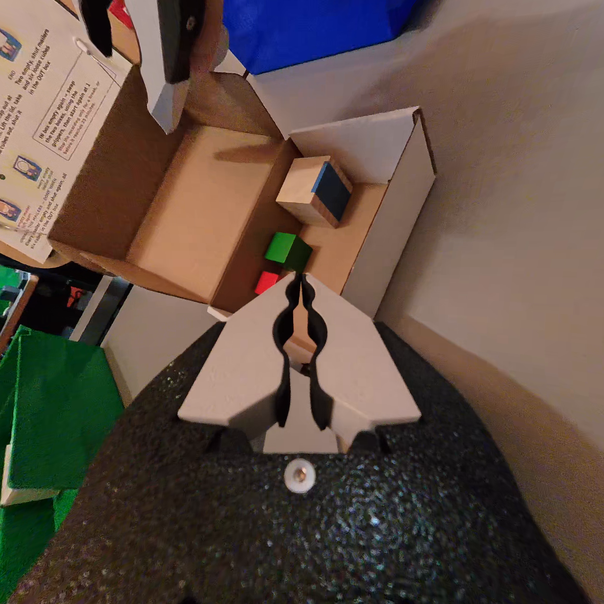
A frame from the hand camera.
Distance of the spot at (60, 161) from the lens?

33.3 cm

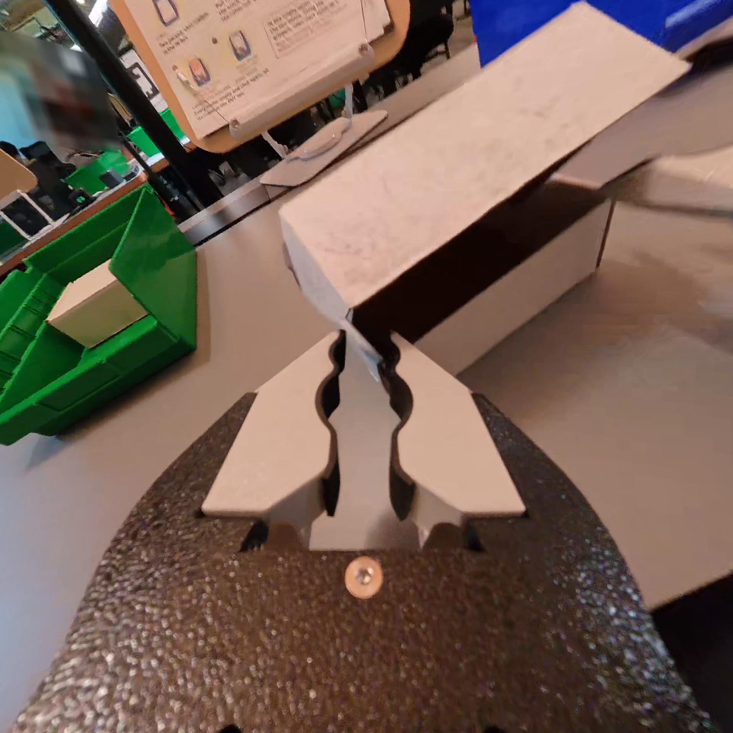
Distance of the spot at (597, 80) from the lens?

11.2 cm

